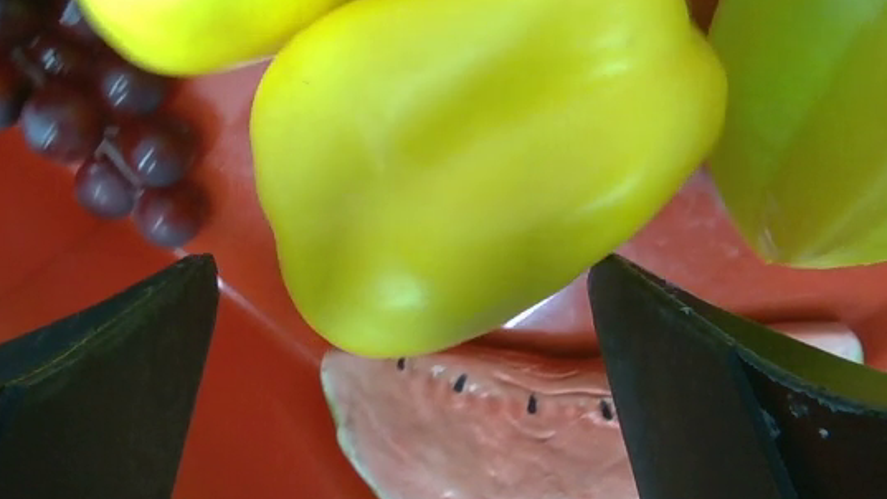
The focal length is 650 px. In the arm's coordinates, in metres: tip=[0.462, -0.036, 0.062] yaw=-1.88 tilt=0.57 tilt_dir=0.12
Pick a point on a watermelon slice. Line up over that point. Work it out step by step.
Watermelon slice: at (491, 448)
Going straight down, the gripper lands at: (401, 268)
Gap right in the picture ≈ 0.021 m
Gap up in the picture ≈ -0.068 m
Picture right, in the arm's axes = (cos(yaw), sin(yaw)) = (cos(-1.88), sin(-1.88)) = (-0.304, -0.953)
Picture up, in the arm's axes = (-sin(yaw), cos(yaw)) = (0.953, -0.304)
Move = gap right × picture right + gap up × picture up = 0.021 × (-0.304, -0.953) + (-0.068) × (0.953, -0.304) = (-0.071, 0.001) m
New position = tip + move = (0.462, -0.036) + (-0.071, 0.001) = (0.391, -0.035) m
Distance to move = √((-0.071)² + 0.001²) = 0.071 m
Lined up before the move (within 0.02 m)? 0.071 ≥ 0.02, so no
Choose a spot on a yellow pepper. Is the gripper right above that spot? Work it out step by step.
Yellow pepper: at (478, 126)
Going straight down, the gripper lands at: (401, 268)
Gap right in the picture ≈ 0.020 m
Gap up in the picture ≈ 0.040 m
Picture right, in the arm's axes = (cos(yaw), sin(yaw)) = (cos(-1.88), sin(-1.88)) = (-0.304, -0.953)
Picture up, in the arm's axes = (-sin(yaw), cos(yaw)) = (0.953, -0.304)
Move = gap right × picture right + gap up × picture up = 0.020 × (-0.304, -0.953) + 0.040 × (0.953, -0.304) = (0.032, -0.031) m
New position = tip + move = (0.462, -0.036) + (0.032, -0.031) = (0.494, -0.067) m
Distance to move = √(0.032² + (-0.031)²) = 0.045 m
Lined up (within 0.02 m)? 0.045 ≥ 0.02, so no
